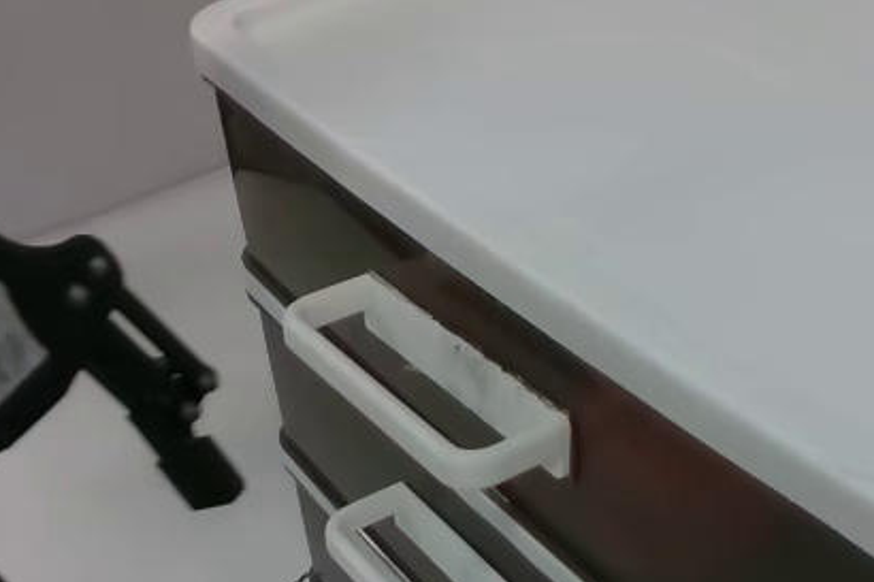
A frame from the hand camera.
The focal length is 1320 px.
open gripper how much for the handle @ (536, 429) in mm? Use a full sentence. Side to side, the width of the handle @ (536, 429) is about 35 mm.
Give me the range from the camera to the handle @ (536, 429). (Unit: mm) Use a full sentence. Looking through the camera, the handle @ (536, 429) is about 353 mm away.
